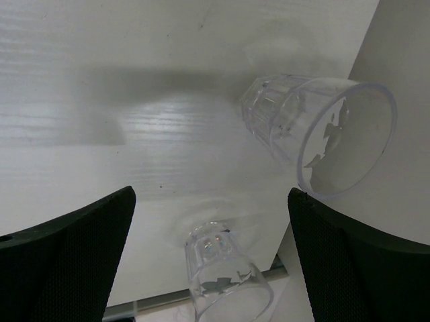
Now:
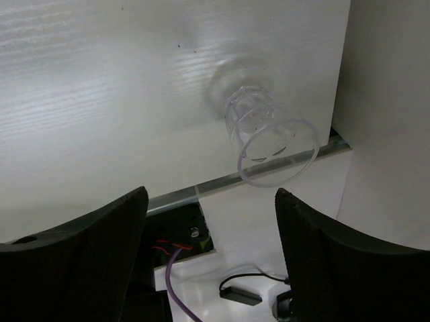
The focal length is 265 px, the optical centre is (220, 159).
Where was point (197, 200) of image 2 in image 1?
[132, 316]
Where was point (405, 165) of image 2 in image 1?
hidden
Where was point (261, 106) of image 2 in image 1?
[225, 255]
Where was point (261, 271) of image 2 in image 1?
out of view
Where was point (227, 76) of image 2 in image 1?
[197, 213]
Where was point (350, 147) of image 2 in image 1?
[287, 273]
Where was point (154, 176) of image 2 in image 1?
hidden
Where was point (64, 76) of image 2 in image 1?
[30, 198]
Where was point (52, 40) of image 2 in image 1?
[31, 167]
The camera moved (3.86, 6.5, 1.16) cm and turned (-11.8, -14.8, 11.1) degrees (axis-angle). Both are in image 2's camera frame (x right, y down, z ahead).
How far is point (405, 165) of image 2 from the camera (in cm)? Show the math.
Match in image 1: hidden, so can't triangulate
Estimated depth ~ 23.7 cm
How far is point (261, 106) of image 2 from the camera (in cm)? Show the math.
Match in image 1: (225, 255)
Lens distortion: small
Corrected for the turn = (225, 255) rotated by (11.8, 14.8, -11.1) degrees = (307, 190)
Disparity in y = 190 - 106 = 84 px
Pixels from centre = 190 - 159 = 31 px
Depth = (focal length * move down - pixels from centre * move ahead) / disparity = (265 * 6.5 - 31 * 1.16) / 84 = (1722.5 - 35.96) / 84 = 1686.54 / 84 = 20.1 cm
